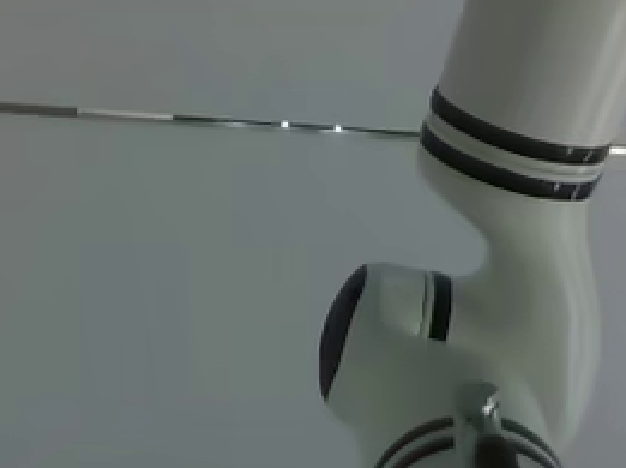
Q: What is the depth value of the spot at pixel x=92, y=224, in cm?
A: Roughly 76.9 centimetres
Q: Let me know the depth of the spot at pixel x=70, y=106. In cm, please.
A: Roughly 75.3 centimetres
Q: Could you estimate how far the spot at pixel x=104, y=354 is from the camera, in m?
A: Roughly 0.785 metres
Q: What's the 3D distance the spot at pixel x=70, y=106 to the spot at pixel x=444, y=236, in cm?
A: Roughly 21.8 centimetres
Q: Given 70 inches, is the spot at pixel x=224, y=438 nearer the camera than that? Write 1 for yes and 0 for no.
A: 1
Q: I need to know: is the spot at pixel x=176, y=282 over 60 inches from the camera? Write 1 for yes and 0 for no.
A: 0
